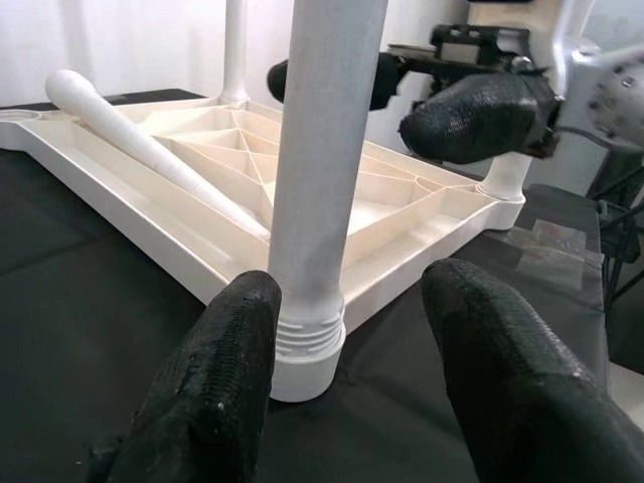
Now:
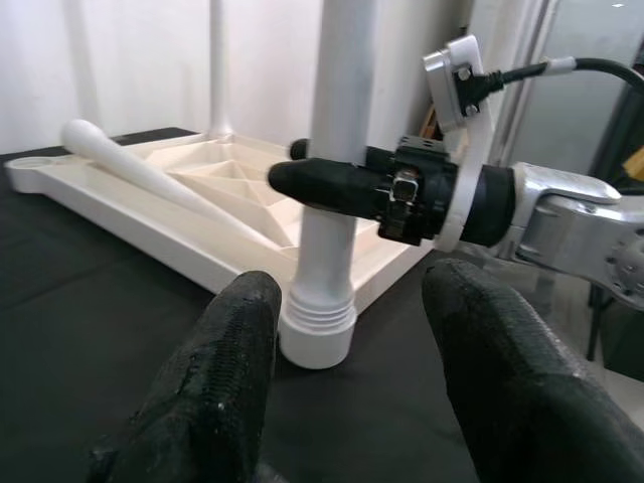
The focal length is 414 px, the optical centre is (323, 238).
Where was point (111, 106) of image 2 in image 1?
[108, 60]
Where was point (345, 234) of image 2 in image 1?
moved
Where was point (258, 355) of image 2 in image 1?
on the gripper
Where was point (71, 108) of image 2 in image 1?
[60, 58]
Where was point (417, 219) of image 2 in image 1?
moved
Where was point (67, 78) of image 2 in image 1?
[59, 25]
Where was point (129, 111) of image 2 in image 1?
[128, 67]
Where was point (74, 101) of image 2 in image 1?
[67, 51]
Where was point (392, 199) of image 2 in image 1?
moved
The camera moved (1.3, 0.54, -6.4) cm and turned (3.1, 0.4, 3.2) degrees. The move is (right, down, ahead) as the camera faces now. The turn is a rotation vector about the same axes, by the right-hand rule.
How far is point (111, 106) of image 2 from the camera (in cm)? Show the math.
In image 1: (108, 60)
Lens distortion: small
Corrected for the turn = (108, 60) rotated by (-3.1, -0.4, -3.2) degrees = (100, 97)
Disparity in x = 100 - 111 = -11 px
Pixels from centre = 100 - 323 = -223 px
Depth = (focal length * move right - pixels from centre * move ahead) / disparity = (414 * 1.3 - (-223) * (-6.4)) / (-11) = (538.2 - 1427.2) / (-11) = -889 / (-11) = 80.8 cm
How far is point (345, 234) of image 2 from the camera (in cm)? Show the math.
In image 1: it moved, so can't triangulate
Depth ~ 27.6 cm
